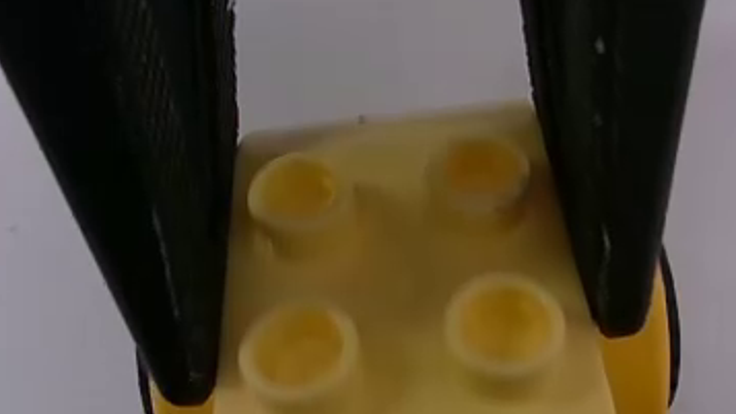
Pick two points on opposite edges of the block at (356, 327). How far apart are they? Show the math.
True size ≈ 3.4 cm
Opposite edges: (221, 341), (584, 306)
Size in the image = √((584 − 221)² + (341 − 306)²) = 365 px
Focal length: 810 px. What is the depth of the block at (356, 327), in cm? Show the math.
Depth = focal length × true size ÷ size in the image = 810 × 3.4 ÷ 365 = 7.5 cm
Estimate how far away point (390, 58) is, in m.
0.149
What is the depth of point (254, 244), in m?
0.081
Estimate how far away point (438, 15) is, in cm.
15.5
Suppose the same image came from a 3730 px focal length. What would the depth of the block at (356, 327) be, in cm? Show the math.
Depth = focal length × true size ÷ size in the image = 3730 × 3.4 ÷ 365 = 34.7 cm
